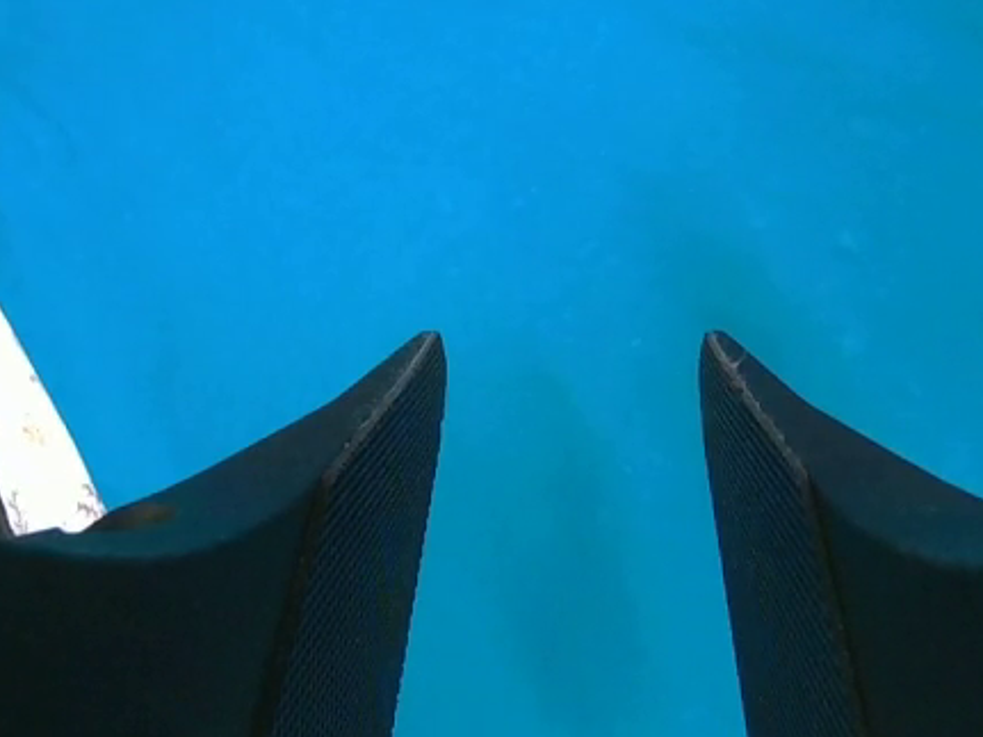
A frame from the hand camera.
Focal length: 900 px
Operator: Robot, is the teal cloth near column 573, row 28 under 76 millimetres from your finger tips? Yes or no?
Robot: No.
